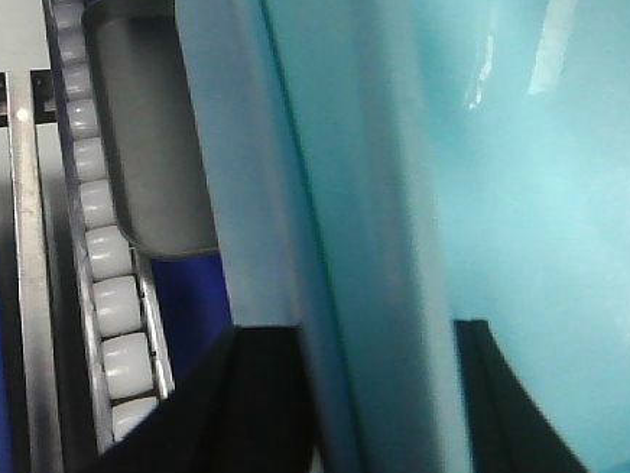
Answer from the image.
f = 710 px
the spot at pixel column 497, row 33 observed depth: 0.22 m.
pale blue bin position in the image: column 548, row 136
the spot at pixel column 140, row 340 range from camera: 0.43 m.
